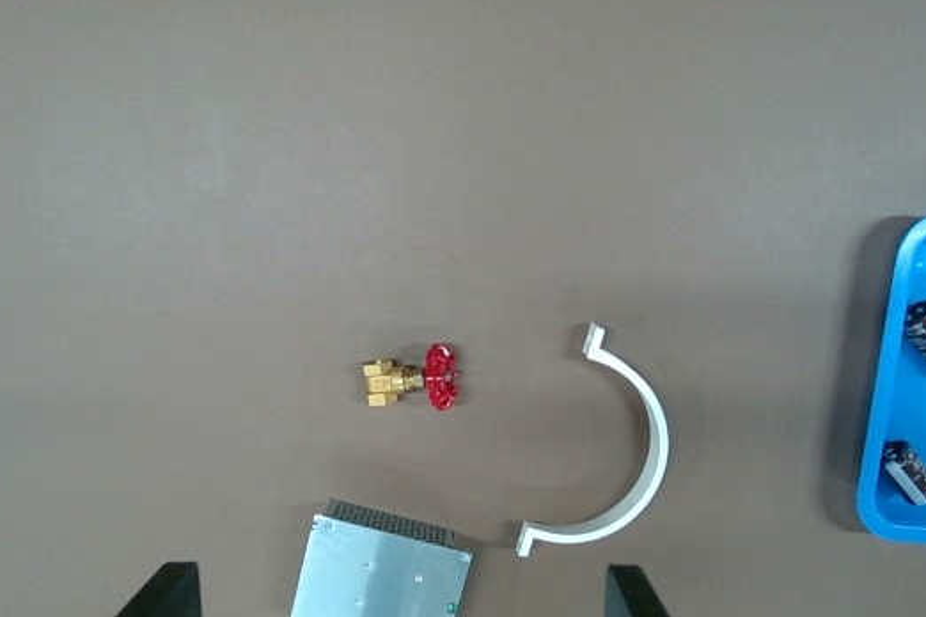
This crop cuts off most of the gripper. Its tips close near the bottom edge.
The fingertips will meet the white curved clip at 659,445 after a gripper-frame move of 18.0 centimetres right, 5.4 centimetres down and 38.2 centimetres forward.
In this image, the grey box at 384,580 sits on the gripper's left.
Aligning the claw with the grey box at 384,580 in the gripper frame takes 4.0 centimetres left and 16.3 centimetres down.
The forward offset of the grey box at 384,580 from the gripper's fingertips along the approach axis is 37.5 centimetres.
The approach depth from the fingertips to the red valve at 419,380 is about 37.8 centimetres.
